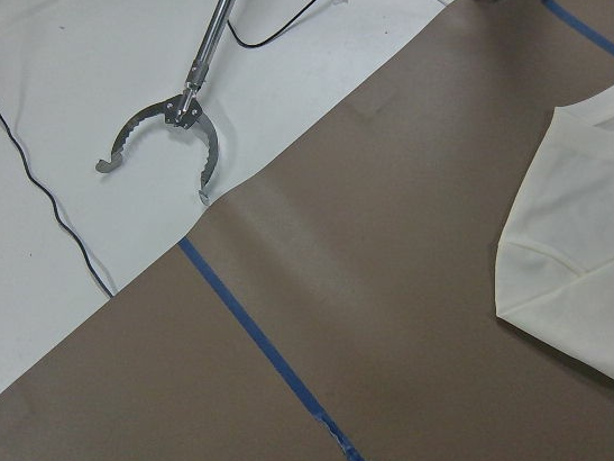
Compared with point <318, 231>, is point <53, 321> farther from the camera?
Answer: Yep.
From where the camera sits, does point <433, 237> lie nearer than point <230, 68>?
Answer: Yep.
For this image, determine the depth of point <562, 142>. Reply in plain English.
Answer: Measured from the camera, point <562, 142> is 17 inches away.
